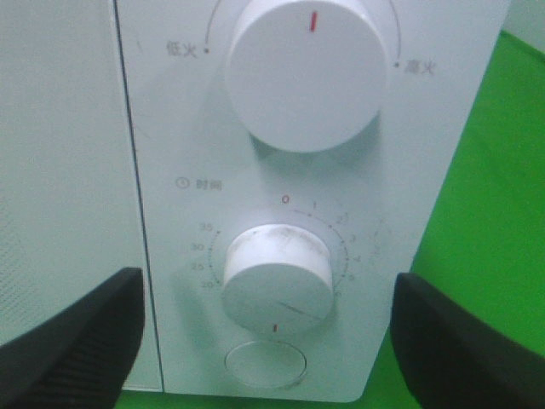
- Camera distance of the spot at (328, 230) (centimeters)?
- Maybe 14.2 centimeters.
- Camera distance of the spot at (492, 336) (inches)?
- I'd estimate 3.5 inches.
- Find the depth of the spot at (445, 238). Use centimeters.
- Depth: 33.6 centimeters.
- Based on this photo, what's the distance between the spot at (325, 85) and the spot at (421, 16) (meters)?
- It comes to 0.031 meters.
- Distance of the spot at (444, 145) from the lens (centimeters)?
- Looks like 12.3 centimeters.
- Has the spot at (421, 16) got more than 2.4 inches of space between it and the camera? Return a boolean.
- true
